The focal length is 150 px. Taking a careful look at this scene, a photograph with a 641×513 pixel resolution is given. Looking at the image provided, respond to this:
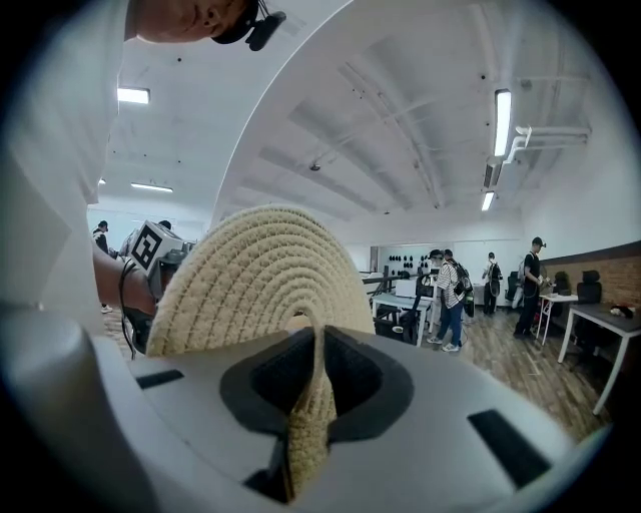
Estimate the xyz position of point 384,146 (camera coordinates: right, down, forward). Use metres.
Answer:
(1.286, -2.139, 2.512)

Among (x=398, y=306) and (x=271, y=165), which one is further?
(x=271, y=165)

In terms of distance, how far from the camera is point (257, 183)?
14.031 feet

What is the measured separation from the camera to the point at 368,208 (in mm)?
5746

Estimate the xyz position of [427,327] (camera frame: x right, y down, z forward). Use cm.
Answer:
(218.2, 148.3, 251.7)

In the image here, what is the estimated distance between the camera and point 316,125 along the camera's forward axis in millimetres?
2191

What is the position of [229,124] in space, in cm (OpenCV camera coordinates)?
(-163.3, -235.9, 200.9)

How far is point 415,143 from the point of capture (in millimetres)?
2112

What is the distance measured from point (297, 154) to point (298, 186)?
1.471m

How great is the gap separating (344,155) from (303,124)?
1.030 meters

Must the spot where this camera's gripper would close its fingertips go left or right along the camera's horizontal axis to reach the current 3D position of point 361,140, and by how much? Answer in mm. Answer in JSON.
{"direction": "right", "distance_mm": 804}

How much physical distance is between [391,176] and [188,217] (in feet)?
20.829

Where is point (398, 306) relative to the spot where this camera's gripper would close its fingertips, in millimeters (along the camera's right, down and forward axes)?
(1041, 633, 1700)

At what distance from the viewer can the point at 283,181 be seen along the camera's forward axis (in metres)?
4.207

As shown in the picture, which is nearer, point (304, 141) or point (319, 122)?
point (319, 122)

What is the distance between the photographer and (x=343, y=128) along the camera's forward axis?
87.44 inches

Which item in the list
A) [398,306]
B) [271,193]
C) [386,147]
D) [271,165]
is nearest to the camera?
[398,306]

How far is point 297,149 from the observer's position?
2.873 m

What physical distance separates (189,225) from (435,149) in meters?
7.011

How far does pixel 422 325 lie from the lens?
1557 millimetres

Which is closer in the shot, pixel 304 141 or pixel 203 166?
pixel 304 141

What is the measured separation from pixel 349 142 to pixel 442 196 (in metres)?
3.439

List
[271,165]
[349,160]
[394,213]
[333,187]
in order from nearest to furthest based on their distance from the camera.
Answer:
[349,160], [271,165], [333,187], [394,213]

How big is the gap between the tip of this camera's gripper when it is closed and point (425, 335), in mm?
3150

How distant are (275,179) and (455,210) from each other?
590.4 centimetres

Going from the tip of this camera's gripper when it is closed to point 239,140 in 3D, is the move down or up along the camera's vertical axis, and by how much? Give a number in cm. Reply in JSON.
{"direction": "up", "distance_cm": 95.3}

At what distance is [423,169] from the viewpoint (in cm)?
270.8
